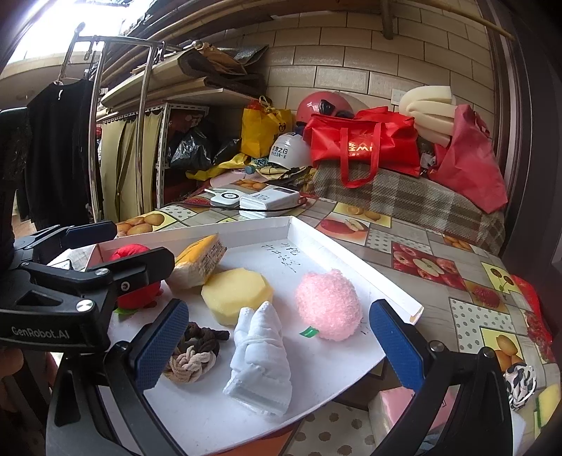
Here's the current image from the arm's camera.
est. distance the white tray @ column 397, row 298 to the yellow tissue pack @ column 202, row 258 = 0.21 m
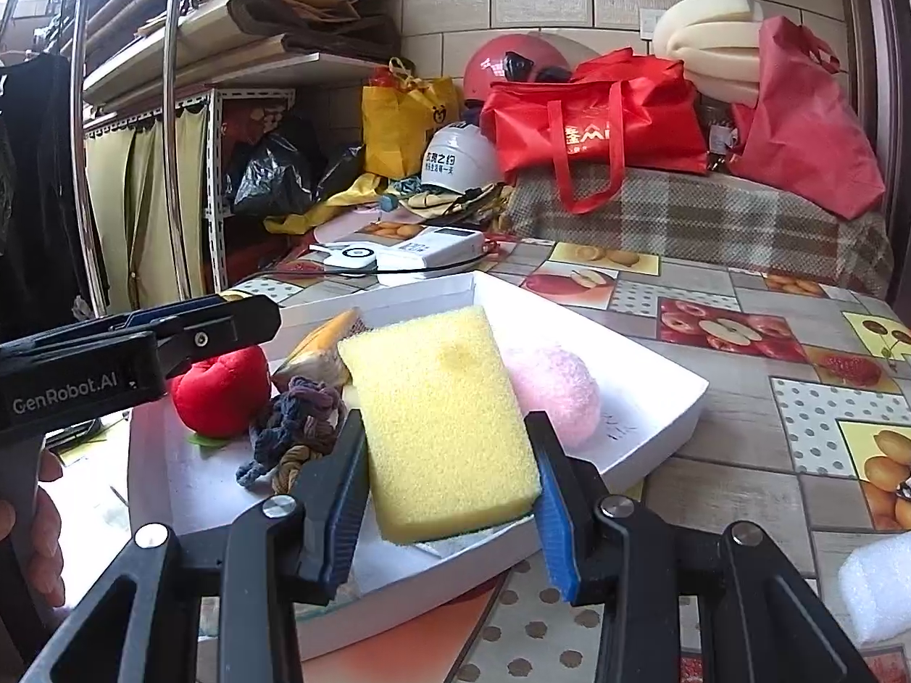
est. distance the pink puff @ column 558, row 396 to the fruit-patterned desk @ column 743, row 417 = 0.16 m
